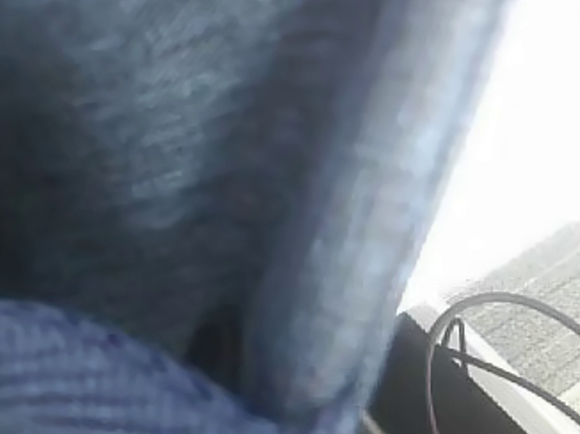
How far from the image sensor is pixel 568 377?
147.5cm

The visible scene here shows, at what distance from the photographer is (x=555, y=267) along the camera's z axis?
1.492m

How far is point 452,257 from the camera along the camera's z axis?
345mm

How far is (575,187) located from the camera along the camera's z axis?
14.38 inches

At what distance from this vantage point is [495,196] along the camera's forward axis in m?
0.347
